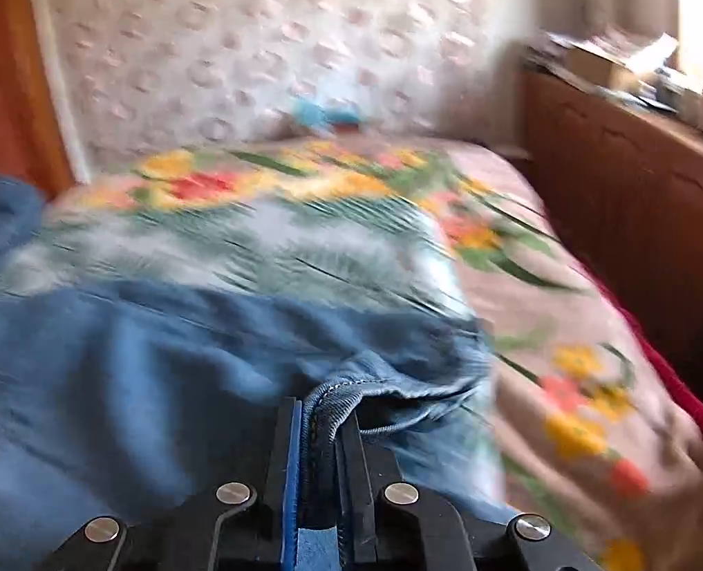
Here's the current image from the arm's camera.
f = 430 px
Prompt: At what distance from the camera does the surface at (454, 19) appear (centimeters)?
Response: That's 169.4 centimeters.

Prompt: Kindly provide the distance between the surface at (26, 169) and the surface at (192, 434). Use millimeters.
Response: About 1369 millimeters.

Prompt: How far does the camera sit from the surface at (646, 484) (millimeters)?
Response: 388 millimeters.

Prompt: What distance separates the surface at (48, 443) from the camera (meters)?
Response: 0.206 meters from the camera.

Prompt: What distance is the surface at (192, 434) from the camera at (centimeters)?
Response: Approximately 21.7 centimeters.

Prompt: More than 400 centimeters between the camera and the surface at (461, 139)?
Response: No.

